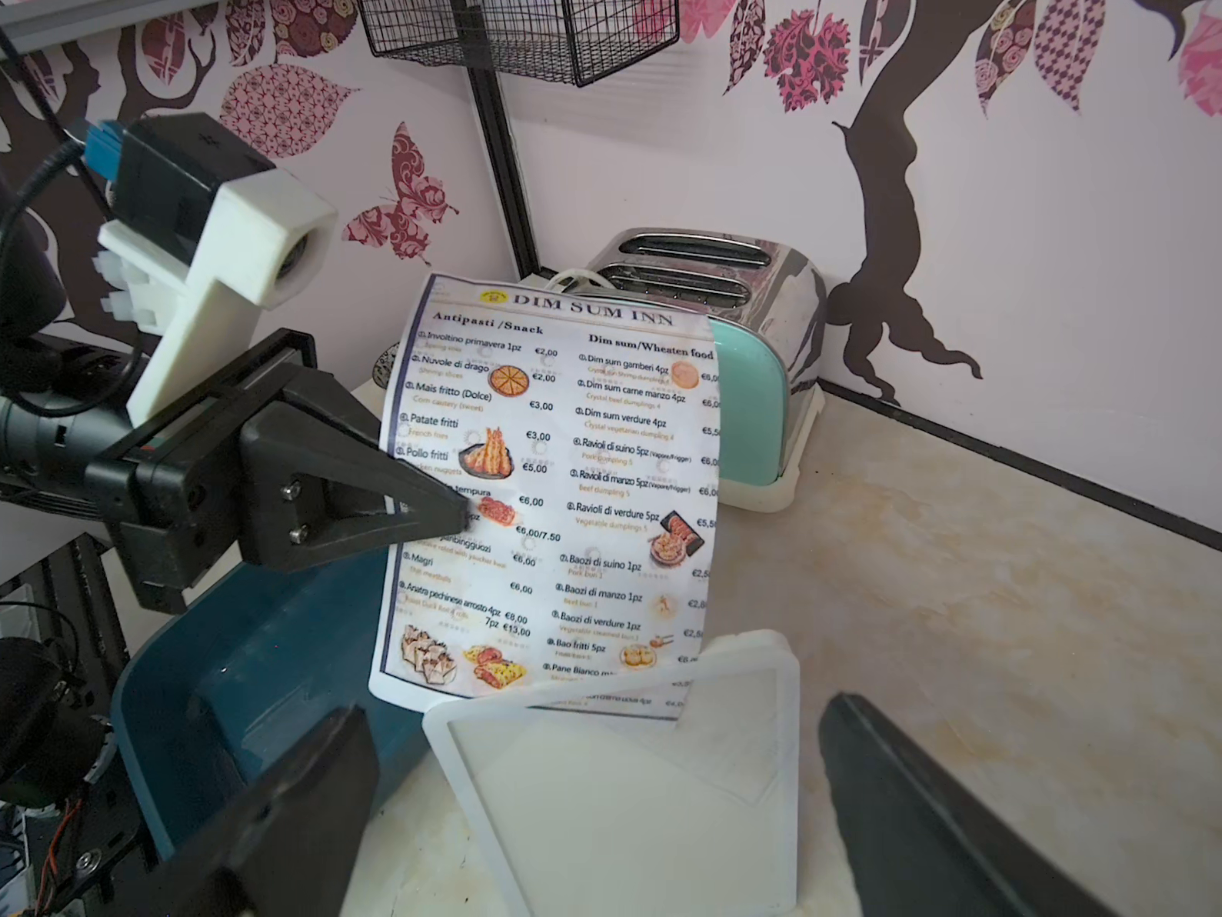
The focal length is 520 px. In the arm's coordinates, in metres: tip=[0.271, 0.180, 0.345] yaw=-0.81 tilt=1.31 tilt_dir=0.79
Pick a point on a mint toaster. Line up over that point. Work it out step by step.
Mint toaster: at (747, 280)
Going straight down, the gripper lands: below the picture
Gap right in the picture ~ 0.114 m
Gap up in the picture ~ 0.389 m
Picture right, in the arm's axes = (cos(yaw), sin(yaw)) = (cos(-0.81), sin(-0.81)) = (0.689, -0.724)
Picture up, in the arm's axes = (-sin(yaw), cos(yaw)) = (0.724, 0.689)
Move = gap right * picture right + gap up * picture up = 0.114 * (0.689, -0.724) + 0.389 * (0.724, 0.689) = (0.360, 0.185) m
Goal = tip + move = (0.271, 0.180) + (0.360, 0.185) = (0.631, 0.365) m
Length of the move = sqrt(0.360**2 + 0.185**2) = 0.405 m
Already lined up (within 0.02 m)? 0.405 >= 0.02, so no
